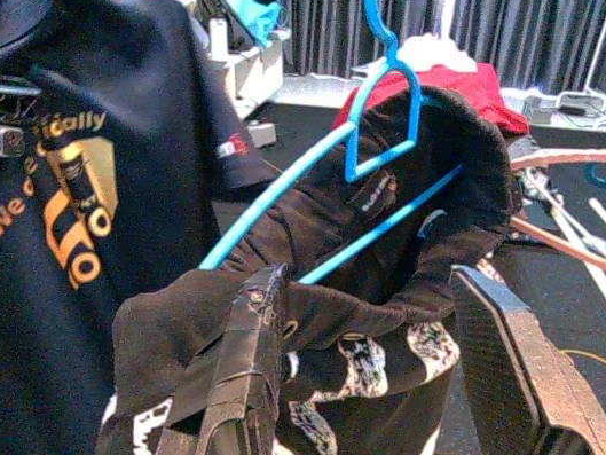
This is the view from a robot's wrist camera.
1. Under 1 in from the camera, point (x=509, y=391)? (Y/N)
N.
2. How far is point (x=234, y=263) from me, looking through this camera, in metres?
0.26 m.
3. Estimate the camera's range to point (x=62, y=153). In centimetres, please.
37 cm.
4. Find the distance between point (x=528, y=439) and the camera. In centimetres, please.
7 cm.
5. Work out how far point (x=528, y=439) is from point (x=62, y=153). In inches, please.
15 in.
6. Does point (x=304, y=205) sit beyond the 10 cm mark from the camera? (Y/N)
Y.
